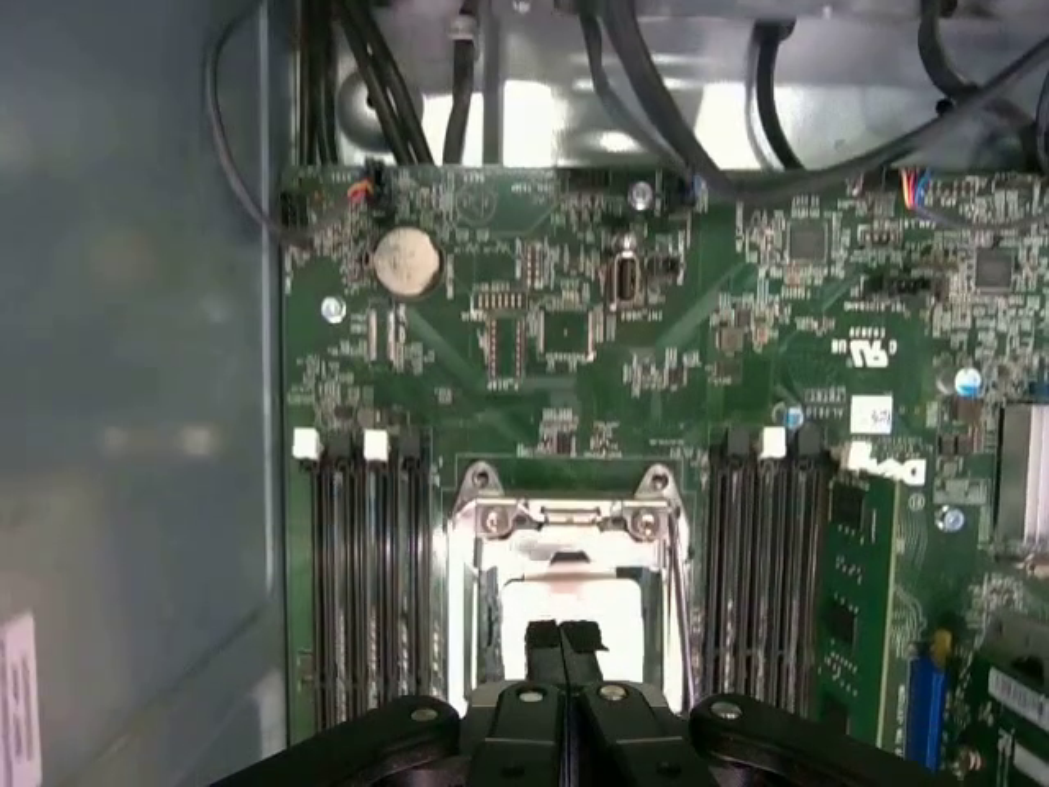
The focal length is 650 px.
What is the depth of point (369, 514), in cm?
20.4
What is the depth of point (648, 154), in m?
0.210
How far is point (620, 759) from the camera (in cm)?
9.1
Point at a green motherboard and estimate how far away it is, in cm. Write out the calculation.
Pixel: (825, 359)
Edge pixels: (291, 461), (1025, 471)
Apparent size = √((1025 - 291)² + (471 - 461)²) = 734 px
Physical size ≈ 22.0 cm
Distance = focal length · physical size / apparent size = 650 · 22.0 / 734 = 19.5 cm
